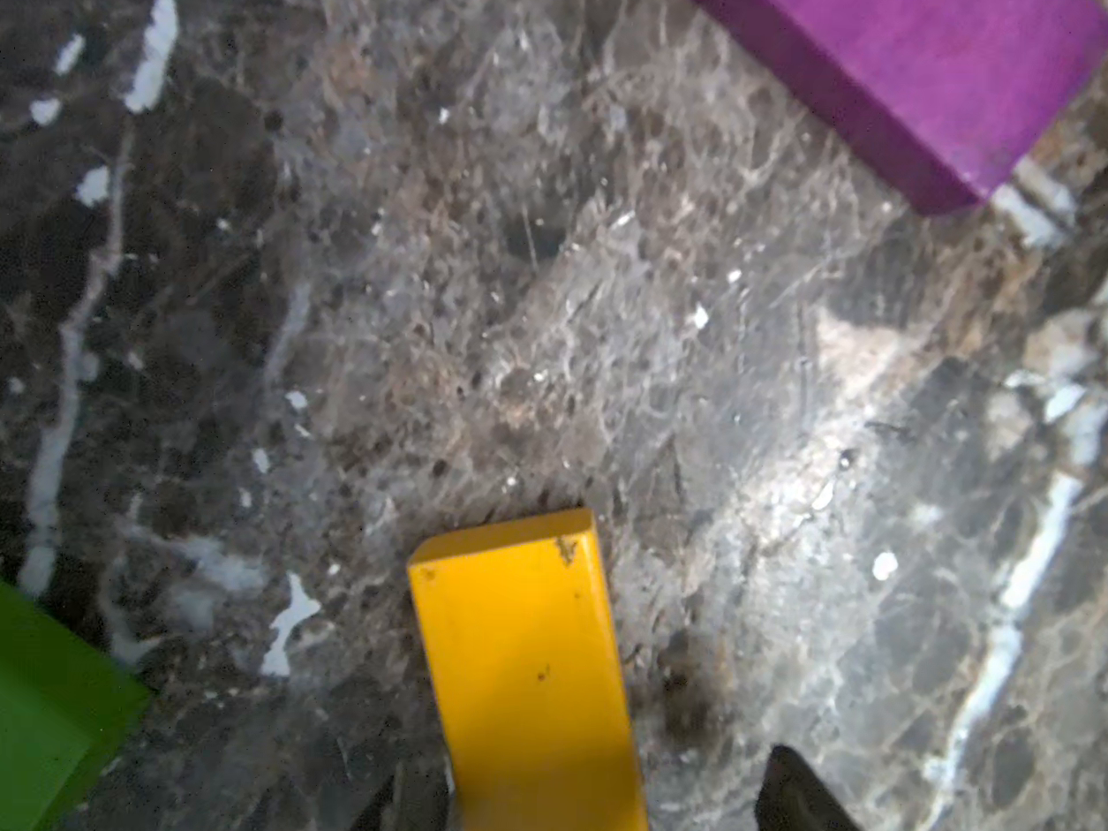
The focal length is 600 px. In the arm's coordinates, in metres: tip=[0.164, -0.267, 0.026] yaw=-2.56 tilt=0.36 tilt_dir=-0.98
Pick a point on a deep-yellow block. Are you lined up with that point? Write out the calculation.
Deep-yellow block: pixel (539, 704)
Going straight down, the gripper lands at: (591, 774)
Offset right in the image ≈ -0.008 m
Offset up in the image ≈ 0.013 m
Image right, in the arm's axes = (cos(yaw), sin(yaw)) = (cos(-2.56), sin(-2.56)) = (-0.836, -0.549)
Image up, in the arm's axes = (-sin(yaw), cos(yaw)) = (0.549, -0.836)
Move = offset right × image right + offset up × image up = -0.008 × (-0.836, -0.549) + 0.013 × (0.549, -0.836) = (0.014, -0.006) m
New position = tip + move = (0.164, -0.267) + (0.014, -0.006) = (0.178, -0.273) m
Distance to move = √(0.014² + (-0.006)²) = 0.015 m
Lined up (within 0.02 m)? 0.015 < 0.02, so yes
